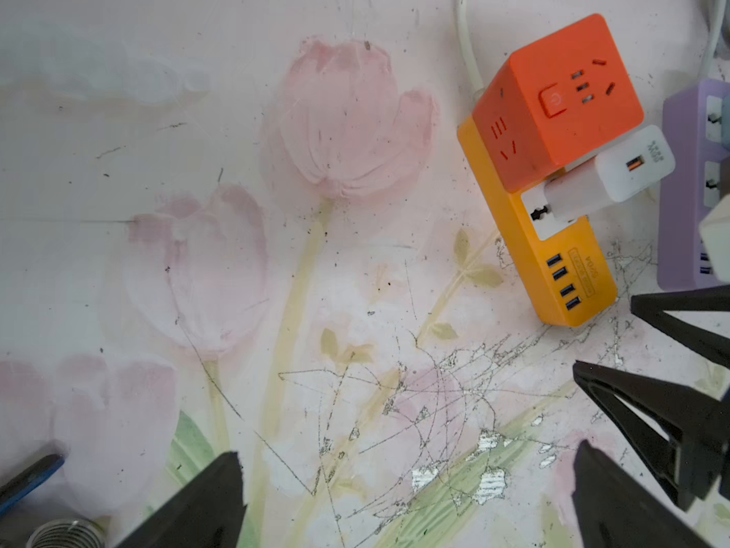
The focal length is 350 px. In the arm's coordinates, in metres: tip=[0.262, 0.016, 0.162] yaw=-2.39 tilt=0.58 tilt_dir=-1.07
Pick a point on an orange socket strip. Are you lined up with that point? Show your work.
Orange socket strip: pixel (559, 102)
Where the gripper would land: (376, 372)
Offset right in the image ≈ 0.086 m
Offset up in the image ≈ 0.139 m
Image right, in the arm's axes = (cos(yaw), sin(yaw)) = (cos(-2.39), sin(-2.39)) = (-0.731, -0.683)
Image up, in the arm's axes = (-sin(yaw), cos(yaw)) = (0.683, -0.731)
Move = offset right · image right + offset up · image up = 0.086 · (-0.731, -0.683) + 0.139 · (0.683, -0.731) = (0.032, -0.160) m
Goal = tip + move = (0.262, 0.016) + (0.032, -0.160) = (0.294, -0.144) m
Length of the move = √(0.032² + (-0.160)²) = 0.163 m
Lined up (within 0.02 m)? 0.163 ≥ 0.02, so no
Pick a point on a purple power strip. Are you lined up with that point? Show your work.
Purple power strip: pixel (690, 198)
Where the gripper would land: (376, 372)
Offset right in the image ≈ 0.244 m
Offset up in the image ≈ 0.122 m
Image right, in the arm's axes = (cos(yaw), sin(yaw)) = (cos(-2.39), sin(-2.39)) = (-0.731, -0.683)
Image up, in the arm's axes = (-sin(yaw), cos(yaw)) = (0.683, -0.731)
Move = offset right · image right + offset up · image up = 0.244 · (-0.731, -0.683) + 0.122 · (0.683, -0.731) = (-0.095, -0.256) m
Goal = tip + move = (0.262, 0.016) + (-0.095, -0.256) = (0.167, -0.240) m
Length of the move = √((-0.095)² + (-0.256)²) = 0.273 m
Lined up (within 0.02 m)? 0.273 ≥ 0.02, so no
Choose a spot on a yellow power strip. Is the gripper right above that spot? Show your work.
Yellow power strip: pixel (563, 267)
Where the gripper would land: (376, 372)
Offset right in the image ≈ 0.129 m
Offset up in the image ≈ 0.069 m
Image right, in the arm's axes = (cos(yaw), sin(yaw)) = (cos(-2.39), sin(-2.39)) = (-0.731, -0.683)
Image up, in the arm's axes = (-sin(yaw), cos(yaw)) = (0.683, -0.731)
Move = offset right · image right + offset up · image up = 0.129 · (-0.731, -0.683) + 0.069 · (0.683, -0.731) = (-0.047, -0.139) m
Goal = tip + move = (0.262, 0.016) + (-0.047, -0.139) = (0.215, -0.123) m
Length of the move = √((-0.047)² + (-0.139)²) = 0.147 m
Lined up (within 0.02 m)? 0.147 ≥ 0.02, so no
